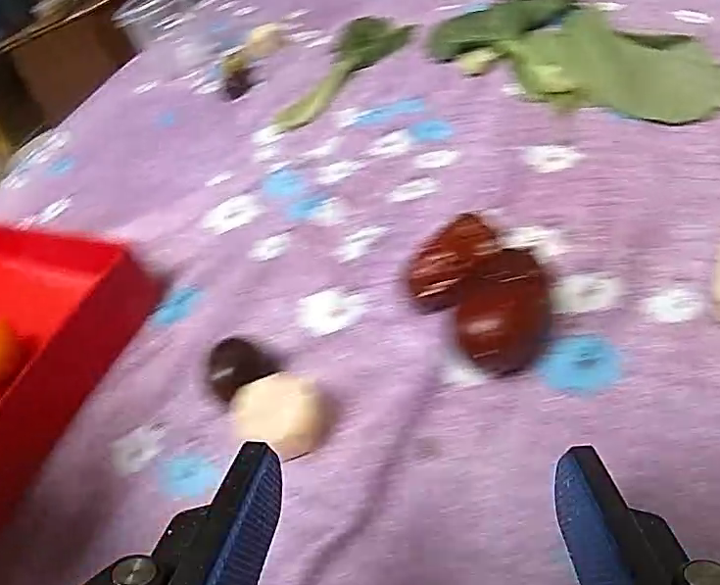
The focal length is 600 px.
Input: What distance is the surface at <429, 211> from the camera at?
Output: 0.271 m
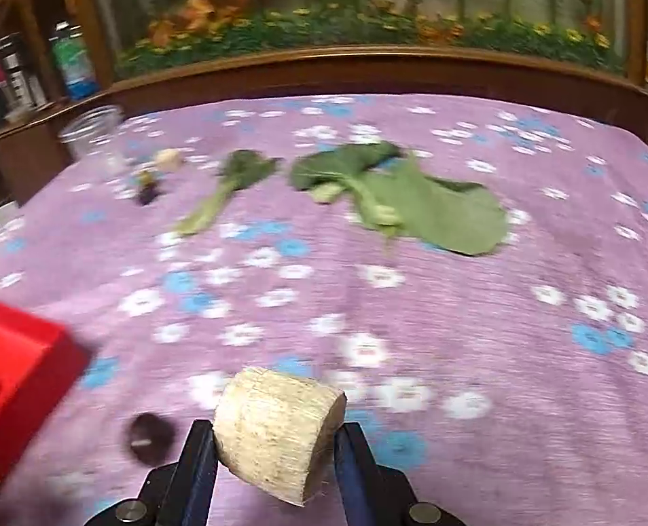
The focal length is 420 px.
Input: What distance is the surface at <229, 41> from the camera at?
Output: 1.201 m
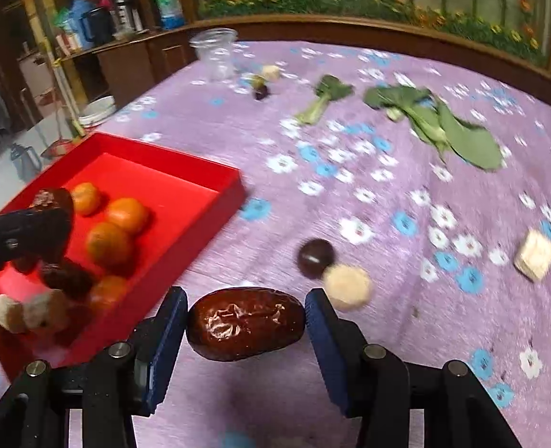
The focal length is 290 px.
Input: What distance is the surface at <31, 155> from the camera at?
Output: 1.508 m
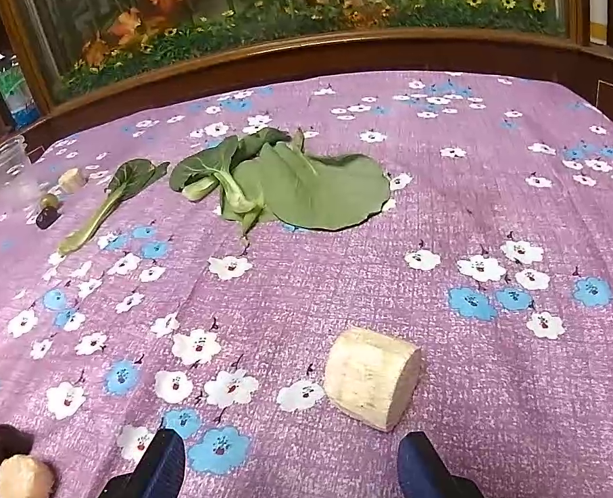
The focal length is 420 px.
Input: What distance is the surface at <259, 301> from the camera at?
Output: 0.230 m
